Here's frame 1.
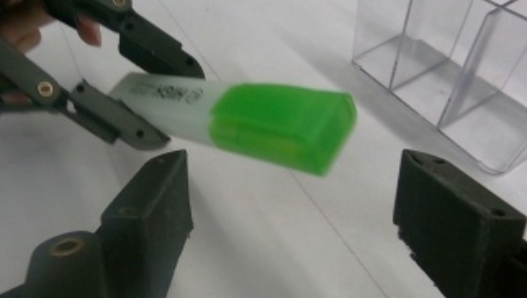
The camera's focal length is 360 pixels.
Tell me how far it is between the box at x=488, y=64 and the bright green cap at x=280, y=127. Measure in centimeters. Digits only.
12.4
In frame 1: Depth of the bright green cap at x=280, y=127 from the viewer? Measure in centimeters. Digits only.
9.9
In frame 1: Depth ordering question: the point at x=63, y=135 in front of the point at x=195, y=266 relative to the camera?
No.
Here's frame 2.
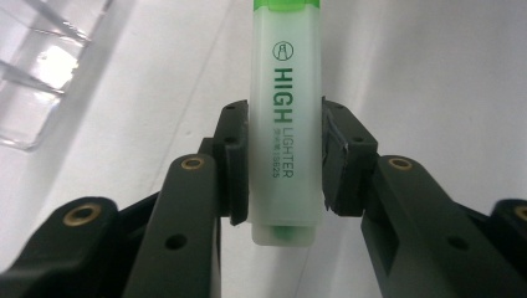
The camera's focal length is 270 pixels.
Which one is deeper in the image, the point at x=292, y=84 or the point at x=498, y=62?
point at x=498, y=62
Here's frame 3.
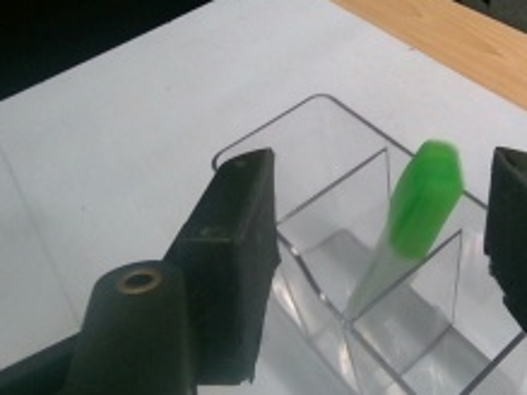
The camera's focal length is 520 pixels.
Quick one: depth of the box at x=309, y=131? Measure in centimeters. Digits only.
23.2
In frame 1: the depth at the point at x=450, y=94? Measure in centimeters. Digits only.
19.4
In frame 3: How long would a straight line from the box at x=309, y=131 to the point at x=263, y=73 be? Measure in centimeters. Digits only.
19.6
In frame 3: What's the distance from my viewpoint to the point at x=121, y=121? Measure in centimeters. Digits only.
41.2
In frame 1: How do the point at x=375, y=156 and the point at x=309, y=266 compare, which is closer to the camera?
point at x=309, y=266
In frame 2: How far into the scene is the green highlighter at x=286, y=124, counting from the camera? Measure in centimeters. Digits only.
8.1
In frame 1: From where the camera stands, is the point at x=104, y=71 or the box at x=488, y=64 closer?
box at x=488, y=64
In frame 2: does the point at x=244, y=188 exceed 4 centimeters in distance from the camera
Yes.
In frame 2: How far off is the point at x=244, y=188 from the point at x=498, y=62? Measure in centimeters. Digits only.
15.1
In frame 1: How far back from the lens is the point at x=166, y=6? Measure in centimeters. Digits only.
33.7
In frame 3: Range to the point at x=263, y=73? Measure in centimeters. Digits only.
41.5
